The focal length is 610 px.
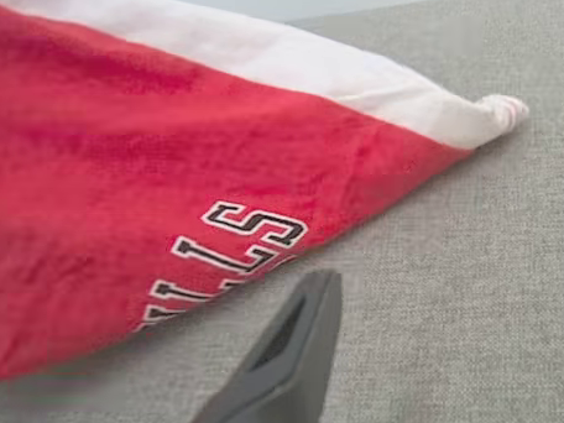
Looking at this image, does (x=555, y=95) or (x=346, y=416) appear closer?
(x=346, y=416)

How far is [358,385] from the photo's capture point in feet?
0.52

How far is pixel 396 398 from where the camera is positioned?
15.0 centimetres

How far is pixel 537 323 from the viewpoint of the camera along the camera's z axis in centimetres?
14.9

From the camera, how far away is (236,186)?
0.21m

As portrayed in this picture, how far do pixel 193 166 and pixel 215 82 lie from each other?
0.091ft

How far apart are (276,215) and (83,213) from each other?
54 millimetres

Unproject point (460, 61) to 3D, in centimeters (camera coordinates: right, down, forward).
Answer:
(8.2, -7.1, 28.2)

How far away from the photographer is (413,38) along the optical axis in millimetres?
327

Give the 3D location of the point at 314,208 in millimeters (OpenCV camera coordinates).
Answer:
(11, -1, 209)

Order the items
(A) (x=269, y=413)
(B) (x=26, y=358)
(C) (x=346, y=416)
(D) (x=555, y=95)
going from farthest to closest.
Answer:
(D) (x=555, y=95) > (B) (x=26, y=358) > (C) (x=346, y=416) > (A) (x=269, y=413)

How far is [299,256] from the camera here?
212mm

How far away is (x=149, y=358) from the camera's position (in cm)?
20.0

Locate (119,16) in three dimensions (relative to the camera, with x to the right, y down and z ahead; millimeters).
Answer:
(-46, -58, 214)

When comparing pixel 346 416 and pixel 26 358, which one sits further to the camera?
pixel 26 358

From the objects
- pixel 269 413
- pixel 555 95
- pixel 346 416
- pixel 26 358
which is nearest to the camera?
pixel 269 413

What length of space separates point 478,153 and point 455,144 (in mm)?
14

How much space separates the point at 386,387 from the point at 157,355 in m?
0.08

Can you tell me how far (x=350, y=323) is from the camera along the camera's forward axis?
175mm

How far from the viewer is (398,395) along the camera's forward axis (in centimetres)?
15.1

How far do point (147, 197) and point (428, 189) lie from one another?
8.8 centimetres

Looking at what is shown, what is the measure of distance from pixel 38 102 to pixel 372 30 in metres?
0.20
